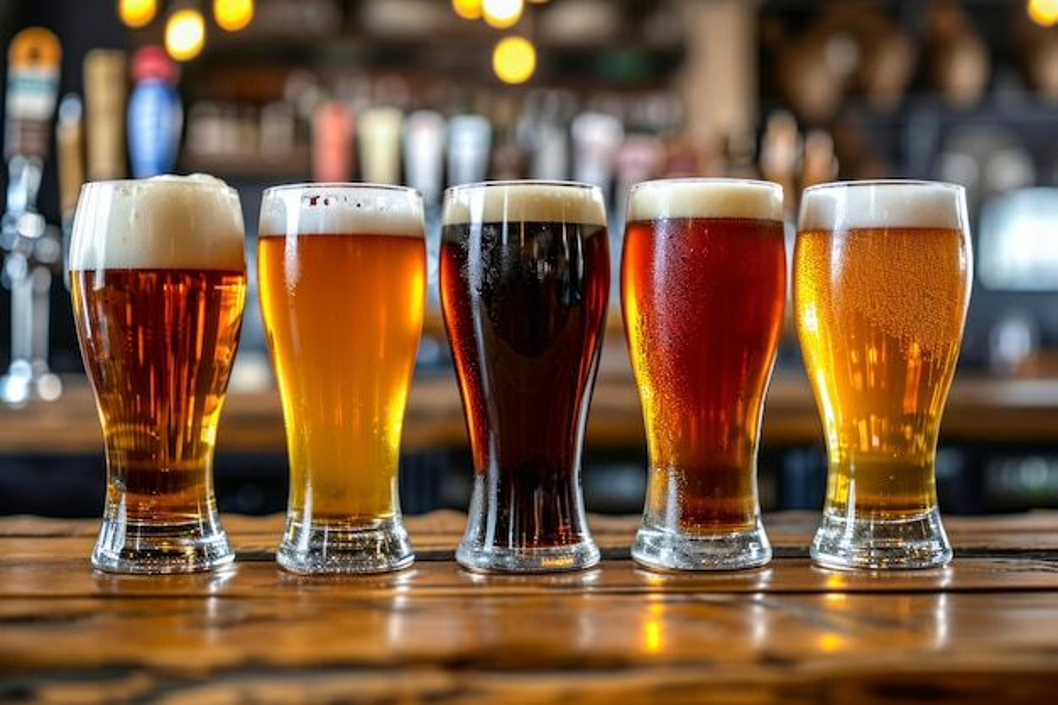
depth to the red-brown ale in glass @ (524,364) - 82.6 centimeters
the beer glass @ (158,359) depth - 82.6 centimeters
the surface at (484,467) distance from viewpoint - 84.7 centimeters
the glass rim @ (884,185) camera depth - 82.9 centimeters
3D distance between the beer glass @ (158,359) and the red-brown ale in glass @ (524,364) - 15.6 centimeters
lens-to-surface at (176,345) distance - 82.8 centimeters
